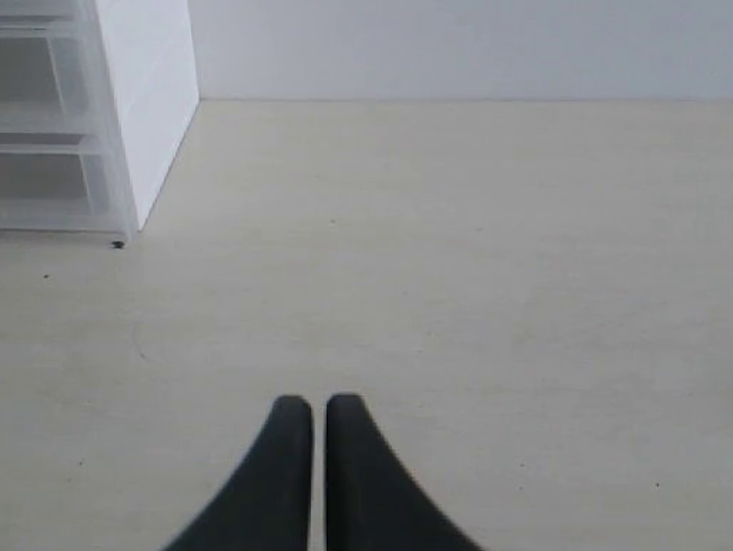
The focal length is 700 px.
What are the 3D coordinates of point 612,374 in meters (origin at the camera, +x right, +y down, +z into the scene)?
(0.130, 0.053, 0.385)

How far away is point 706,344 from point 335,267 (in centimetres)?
21.9

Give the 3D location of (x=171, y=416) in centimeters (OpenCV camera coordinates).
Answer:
(-9.8, 7.0, 35.1)

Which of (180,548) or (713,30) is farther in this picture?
(713,30)

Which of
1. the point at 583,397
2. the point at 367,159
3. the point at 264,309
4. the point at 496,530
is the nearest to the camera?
the point at 496,530

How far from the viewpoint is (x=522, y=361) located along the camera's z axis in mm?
391

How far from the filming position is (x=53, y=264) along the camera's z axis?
17.72 inches

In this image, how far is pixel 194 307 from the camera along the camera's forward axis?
41.9 centimetres

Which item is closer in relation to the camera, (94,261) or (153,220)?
(94,261)

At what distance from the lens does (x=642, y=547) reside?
0.30 m

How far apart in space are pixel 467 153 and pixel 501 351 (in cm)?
24.2

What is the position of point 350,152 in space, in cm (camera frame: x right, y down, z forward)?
(-1.4, -10.4, 58.9)

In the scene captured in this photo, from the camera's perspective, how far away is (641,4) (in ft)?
2.04

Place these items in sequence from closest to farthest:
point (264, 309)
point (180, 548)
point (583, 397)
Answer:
point (180, 548) < point (583, 397) < point (264, 309)

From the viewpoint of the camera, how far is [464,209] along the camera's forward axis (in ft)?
1.70

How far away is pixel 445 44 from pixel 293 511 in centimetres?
61.2

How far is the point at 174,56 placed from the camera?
56.3cm

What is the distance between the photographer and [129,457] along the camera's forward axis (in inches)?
12.98

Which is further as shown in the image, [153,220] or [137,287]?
[153,220]

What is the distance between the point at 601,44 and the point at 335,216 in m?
0.32

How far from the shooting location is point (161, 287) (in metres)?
0.43

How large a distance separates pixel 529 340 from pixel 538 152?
24.2cm

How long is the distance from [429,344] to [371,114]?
31.5cm
